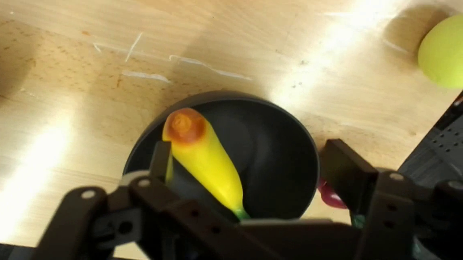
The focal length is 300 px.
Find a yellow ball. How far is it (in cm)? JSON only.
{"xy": [440, 51], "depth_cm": 24.5}
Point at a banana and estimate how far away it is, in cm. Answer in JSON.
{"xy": [214, 171], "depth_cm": 24.1}
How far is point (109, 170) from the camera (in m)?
0.304
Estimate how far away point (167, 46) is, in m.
0.247
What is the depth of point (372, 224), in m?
0.082
